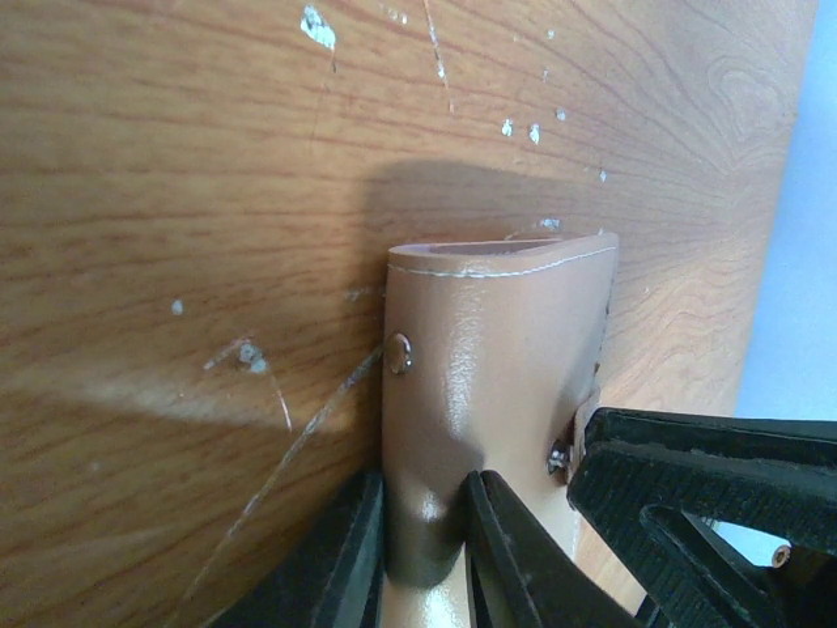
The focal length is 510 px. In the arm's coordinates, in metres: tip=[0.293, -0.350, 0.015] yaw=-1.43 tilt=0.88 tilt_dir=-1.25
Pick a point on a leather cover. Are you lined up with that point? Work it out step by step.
Leather cover: at (501, 319)
Spot straight below the gripper: (421, 502)
Gap right in the picture ≈ 0.011 m
Gap up in the picture ≈ 0.035 m
Picture right, in the arm's axes = (cos(yaw), sin(yaw)) = (cos(-1.43), sin(-1.43)) = (0.140, -0.990)
Picture up, in the arm's axes = (-sin(yaw), cos(yaw)) = (0.990, 0.140)
Move = gap right × picture right + gap up × picture up = 0.011 × (0.140, -0.990) + 0.035 × (0.990, 0.140) = (0.036, -0.006) m
New position = tip + move = (0.293, -0.350) + (0.036, -0.006) = (0.329, -0.356) m
Distance to move = √(0.036² + (-0.006)²) = 0.036 m
Lined up (within 0.02 m)? 0.036 ≥ 0.02, so no
